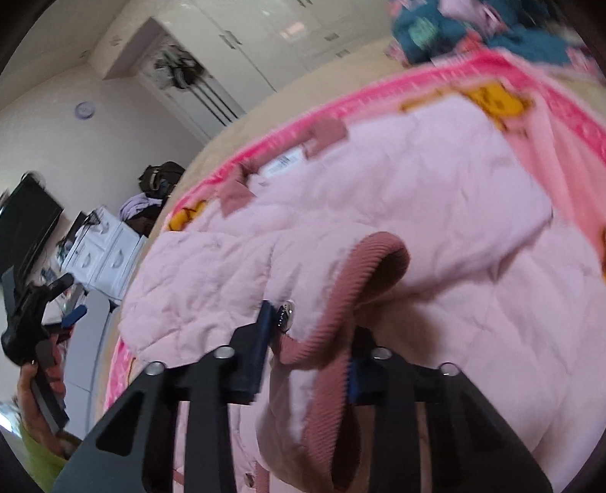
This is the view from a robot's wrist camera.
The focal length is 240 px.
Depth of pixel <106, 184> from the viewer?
152.4 centimeters

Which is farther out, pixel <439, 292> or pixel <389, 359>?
pixel <439, 292>

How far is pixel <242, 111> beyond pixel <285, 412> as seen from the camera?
260.6 centimeters

